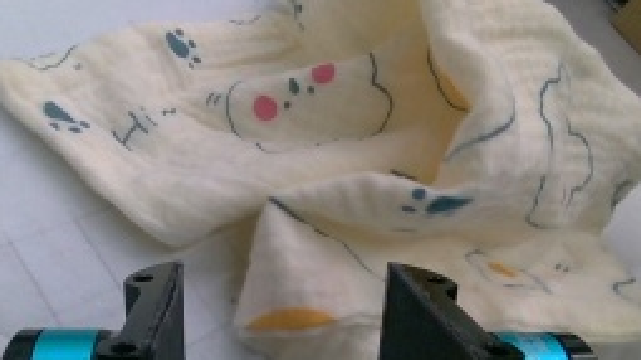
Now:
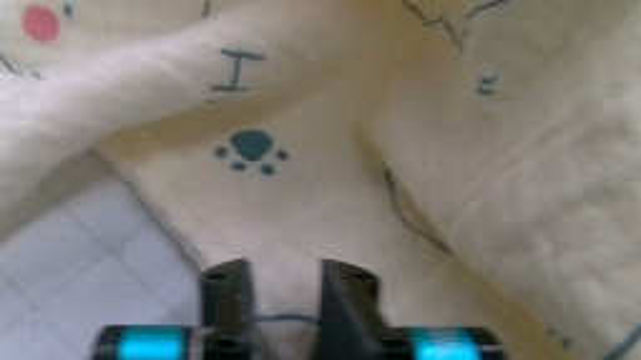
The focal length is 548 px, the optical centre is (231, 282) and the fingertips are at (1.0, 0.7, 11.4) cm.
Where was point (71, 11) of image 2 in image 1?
[288, 106]
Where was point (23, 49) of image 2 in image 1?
[247, 120]
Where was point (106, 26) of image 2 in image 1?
[307, 122]
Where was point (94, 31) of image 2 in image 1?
[298, 123]
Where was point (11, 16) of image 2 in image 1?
[246, 96]
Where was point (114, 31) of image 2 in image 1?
[311, 127]
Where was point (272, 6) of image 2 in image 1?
[419, 138]
